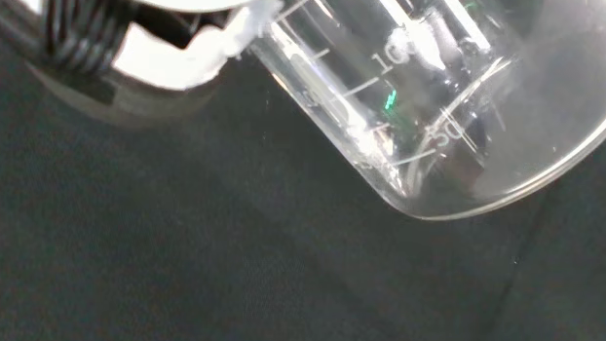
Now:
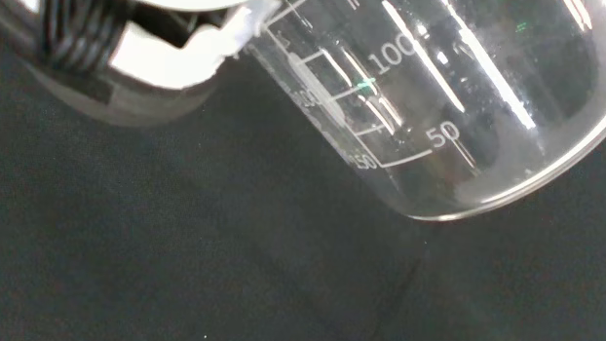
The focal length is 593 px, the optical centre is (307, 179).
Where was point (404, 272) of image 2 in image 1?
[494, 294]
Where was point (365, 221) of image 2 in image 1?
[444, 241]
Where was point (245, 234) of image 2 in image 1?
[316, 260]
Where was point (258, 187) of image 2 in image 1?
[326, 211]
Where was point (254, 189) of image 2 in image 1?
[322, 213]
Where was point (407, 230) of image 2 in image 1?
[492, 249]
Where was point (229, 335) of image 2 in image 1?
out of view
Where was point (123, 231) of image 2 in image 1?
[192, 262]
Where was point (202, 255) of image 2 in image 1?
[273, 284]
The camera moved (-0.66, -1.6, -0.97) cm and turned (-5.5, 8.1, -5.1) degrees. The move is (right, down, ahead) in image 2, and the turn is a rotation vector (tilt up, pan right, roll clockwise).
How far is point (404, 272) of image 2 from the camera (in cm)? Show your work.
Match in image 1: (494, 294)
Lens distortion: small
Without the rotation = (494, 294) rotated by (5.5, -8.1, 5.1) degrees = (395, 245)
Shift in y = 245 - 272 = -27 px
Pixels from centre = 245 - 179 = 66 px
Depth = (focal length × move down - pixels from centre × move ahead) / shift = (593 × (-1.6) - 66 × (-0.97)) / (-27) = (-948.8 - (-64.02)) / (-27) = -884.78 / (-27) = 32.8 cm
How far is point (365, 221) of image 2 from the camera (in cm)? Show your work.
Match in image 1: (444, 241)
Lens distortion: small
Without the rotation = (444, 241) rotated by (5.5, -8.1, 5.1) degrees = (354, 191)
Shift in y = 191 - 221 = -30 px
Pixels from centre = 191 - 179 = 12 px
Depth = (focal length × move down - pixels from centre × move ahead) / shift = (593 × (-1.6) - 12 × (-0.97)) / (-30) = (-948.8 - (-11.64)) / (-30) = -937.16 / (-30) = 31.2 cm
